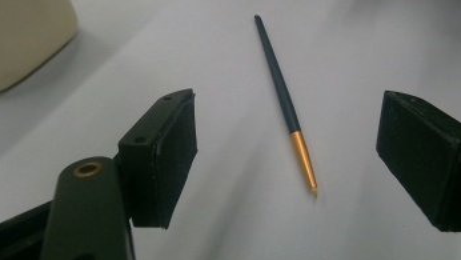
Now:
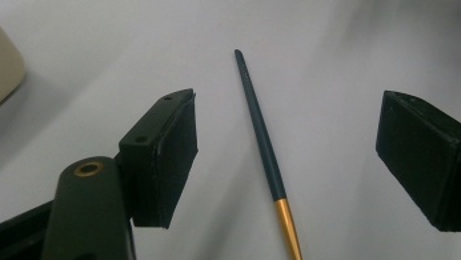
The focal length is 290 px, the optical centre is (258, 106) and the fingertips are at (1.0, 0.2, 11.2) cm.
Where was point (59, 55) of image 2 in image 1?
[103, 16]
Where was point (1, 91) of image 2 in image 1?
[56, 44]
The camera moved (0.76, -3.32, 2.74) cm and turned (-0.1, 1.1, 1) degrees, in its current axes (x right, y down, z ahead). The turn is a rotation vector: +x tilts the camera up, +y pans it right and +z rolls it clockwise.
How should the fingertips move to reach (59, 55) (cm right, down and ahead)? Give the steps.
Same point in image 1: (103, 16)
Lens distortion: small
Corrected for the turn = (103, 16) rotated by (0.1, -1.1, -1) degrees = (94, 17)
Disparity in y = 17 − 55 = -38 px
Pixels from centre = 17 − 106 = -89 px
Depth = (focal length × move down − pixels from centre × move ahead) / disparity = (290 × (-3.32) − (-89) × 2.74) / (-38) = (-962.8 − (-243.86)) / (-38) = -718.94 / (-38) = 18.9 cm
Right of the camera ≈ -13.1 cm
Down from the camera ≈ -3.4 cm
Offset = (right, down, depth) − fingertips = (-13.1, -3.4, 18.9) − (1.0, 0.2, 11.2) = (-14.1, -3.6, 7.7) cm
Between the fingers? no
